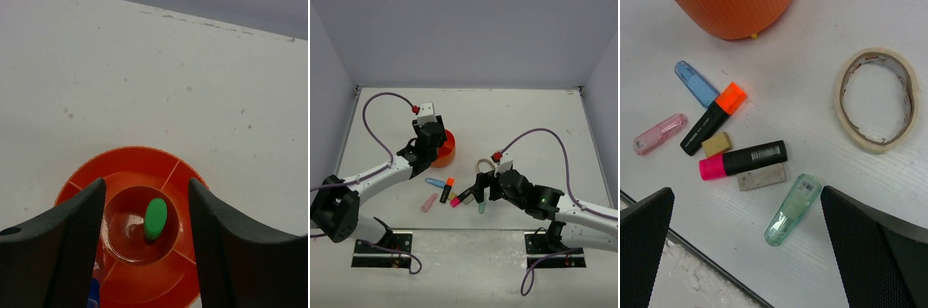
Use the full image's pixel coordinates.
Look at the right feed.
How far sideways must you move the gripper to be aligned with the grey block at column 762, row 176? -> 15 mm right.
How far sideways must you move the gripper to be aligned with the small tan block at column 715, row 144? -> 39 mm left.
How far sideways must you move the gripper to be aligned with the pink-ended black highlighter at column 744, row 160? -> 5 mm left.
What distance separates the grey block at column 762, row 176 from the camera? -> Approximately 282 mm.
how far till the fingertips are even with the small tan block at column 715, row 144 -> Approximately 125 mm.
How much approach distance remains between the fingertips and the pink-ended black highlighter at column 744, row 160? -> Approximately 99 mm.
